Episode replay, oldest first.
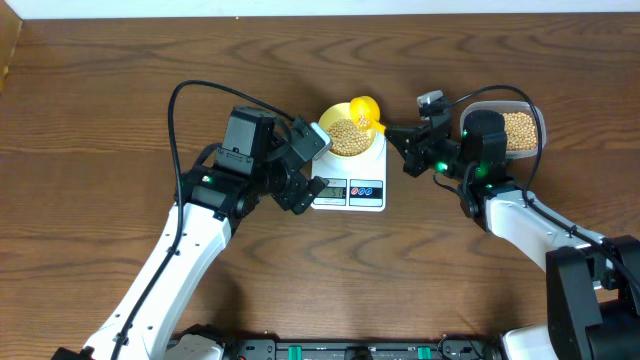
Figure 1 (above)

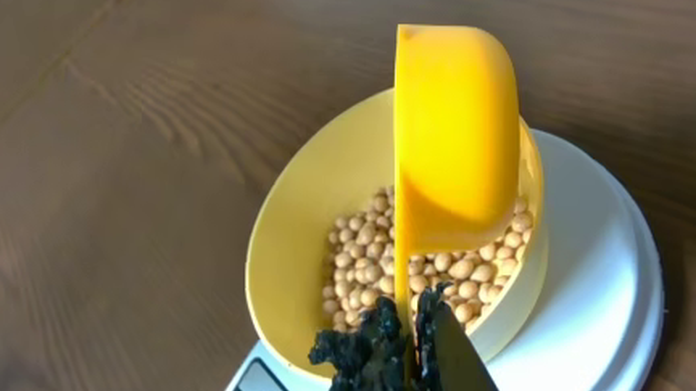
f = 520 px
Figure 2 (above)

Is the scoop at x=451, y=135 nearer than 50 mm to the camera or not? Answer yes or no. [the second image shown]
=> No
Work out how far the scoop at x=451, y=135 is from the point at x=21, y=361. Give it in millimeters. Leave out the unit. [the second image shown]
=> 430
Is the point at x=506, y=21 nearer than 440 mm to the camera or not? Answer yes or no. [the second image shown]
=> Yes
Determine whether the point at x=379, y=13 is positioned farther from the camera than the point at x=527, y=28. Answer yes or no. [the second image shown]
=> Yes
